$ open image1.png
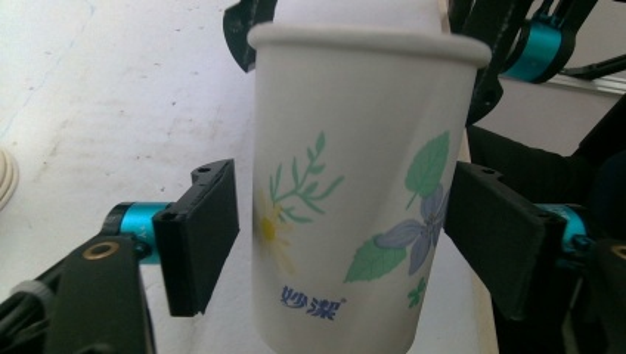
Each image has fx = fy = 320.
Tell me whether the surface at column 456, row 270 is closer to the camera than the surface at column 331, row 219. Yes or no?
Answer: No.
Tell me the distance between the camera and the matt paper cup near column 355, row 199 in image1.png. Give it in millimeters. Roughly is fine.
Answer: 64
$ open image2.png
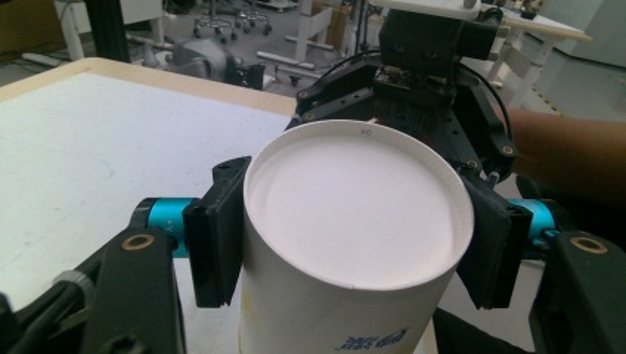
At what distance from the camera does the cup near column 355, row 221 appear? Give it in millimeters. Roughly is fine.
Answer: 83
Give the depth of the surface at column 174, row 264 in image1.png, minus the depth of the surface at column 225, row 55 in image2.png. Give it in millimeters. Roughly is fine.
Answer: -1833
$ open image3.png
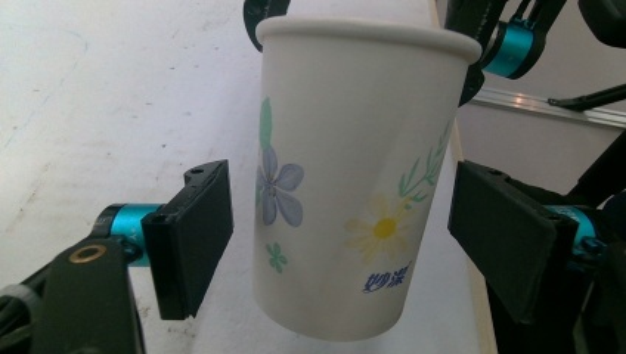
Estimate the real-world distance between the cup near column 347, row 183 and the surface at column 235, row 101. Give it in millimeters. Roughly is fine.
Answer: 189
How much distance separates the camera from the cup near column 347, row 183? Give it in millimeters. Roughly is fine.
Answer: 81
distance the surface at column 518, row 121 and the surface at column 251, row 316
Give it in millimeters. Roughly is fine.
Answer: 1164
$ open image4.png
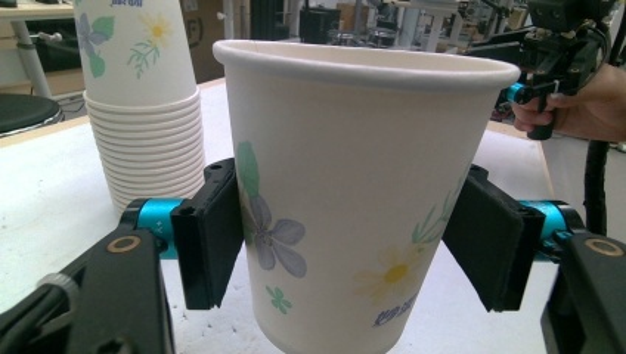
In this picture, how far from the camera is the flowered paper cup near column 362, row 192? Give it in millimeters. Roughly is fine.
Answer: 62
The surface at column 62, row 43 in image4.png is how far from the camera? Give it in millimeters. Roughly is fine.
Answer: 2104
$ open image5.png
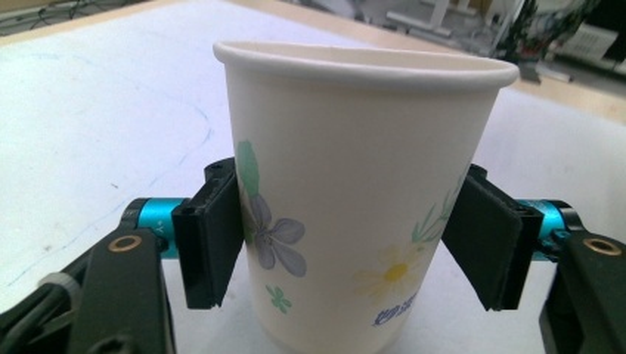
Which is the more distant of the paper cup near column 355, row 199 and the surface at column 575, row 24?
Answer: surface at column 575, row 24
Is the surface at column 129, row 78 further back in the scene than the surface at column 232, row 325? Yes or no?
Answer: Yes.
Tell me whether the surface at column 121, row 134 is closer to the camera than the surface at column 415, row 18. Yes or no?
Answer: Yes.
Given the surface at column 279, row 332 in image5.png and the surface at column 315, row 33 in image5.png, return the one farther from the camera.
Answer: surface at column 315, row 33 in image5.png
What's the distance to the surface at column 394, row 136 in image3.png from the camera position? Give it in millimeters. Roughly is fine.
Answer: 77
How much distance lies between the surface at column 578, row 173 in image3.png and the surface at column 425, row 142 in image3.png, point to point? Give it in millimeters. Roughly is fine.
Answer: 1151
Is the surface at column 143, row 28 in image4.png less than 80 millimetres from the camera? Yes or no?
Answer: No.
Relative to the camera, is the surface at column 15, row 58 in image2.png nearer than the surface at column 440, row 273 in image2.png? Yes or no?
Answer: No.
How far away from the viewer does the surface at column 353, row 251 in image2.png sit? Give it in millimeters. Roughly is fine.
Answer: 77
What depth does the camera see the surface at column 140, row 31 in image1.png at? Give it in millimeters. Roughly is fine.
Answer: 266
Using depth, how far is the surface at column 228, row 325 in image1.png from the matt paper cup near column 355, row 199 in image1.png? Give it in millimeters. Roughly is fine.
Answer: 129
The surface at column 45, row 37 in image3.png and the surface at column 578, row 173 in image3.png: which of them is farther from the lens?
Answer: surface at column 578, row 173 in image3.png
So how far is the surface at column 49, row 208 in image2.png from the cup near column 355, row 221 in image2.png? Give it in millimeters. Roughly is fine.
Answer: 304
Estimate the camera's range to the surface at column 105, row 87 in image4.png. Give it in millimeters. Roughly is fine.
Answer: 189
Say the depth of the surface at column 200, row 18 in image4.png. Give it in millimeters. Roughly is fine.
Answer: 2338
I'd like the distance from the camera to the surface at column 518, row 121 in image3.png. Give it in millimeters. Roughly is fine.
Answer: 1049
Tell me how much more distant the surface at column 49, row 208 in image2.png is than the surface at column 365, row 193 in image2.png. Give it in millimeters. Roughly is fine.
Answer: 183
